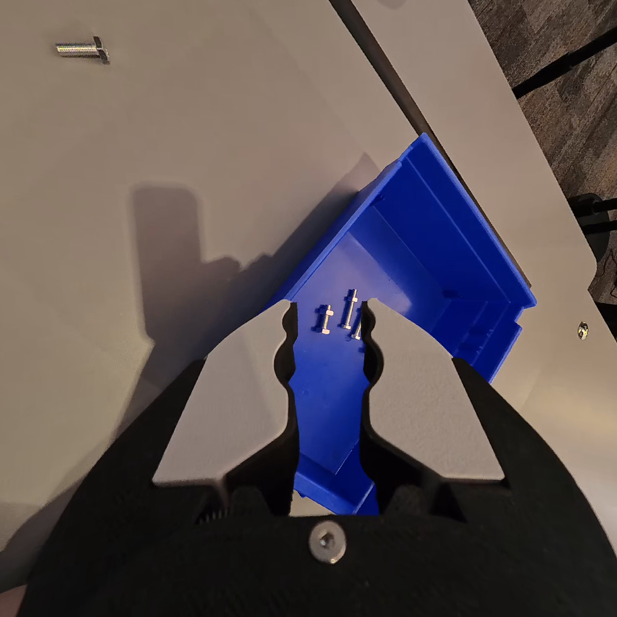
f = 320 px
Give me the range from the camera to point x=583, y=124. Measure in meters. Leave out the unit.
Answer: 1.621
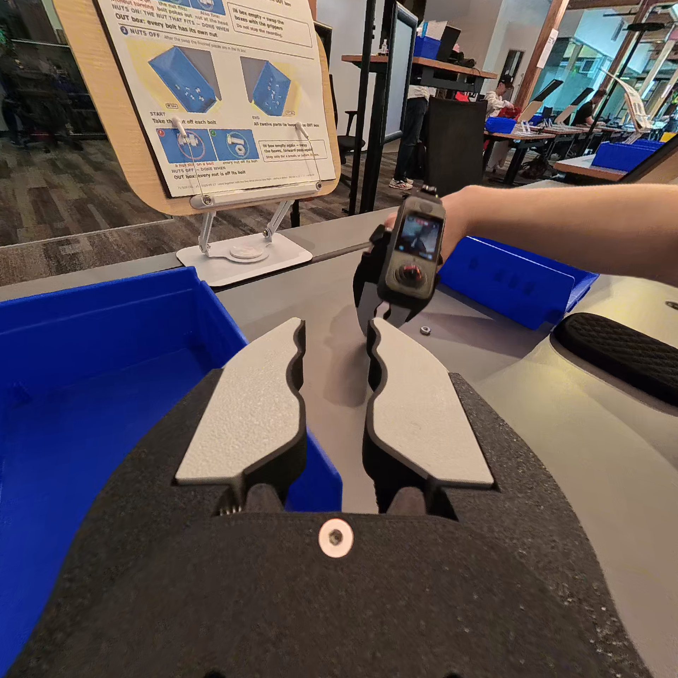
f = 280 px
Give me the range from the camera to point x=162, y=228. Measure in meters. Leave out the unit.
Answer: 2.367
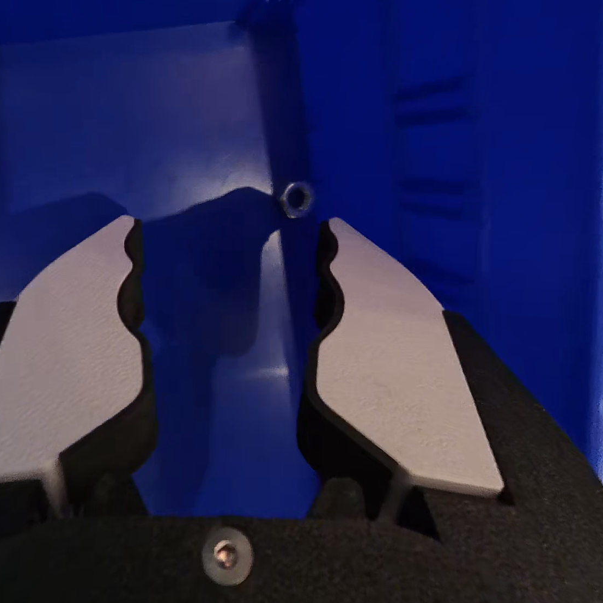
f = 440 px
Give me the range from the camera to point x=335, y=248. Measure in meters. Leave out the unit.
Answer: 0.115
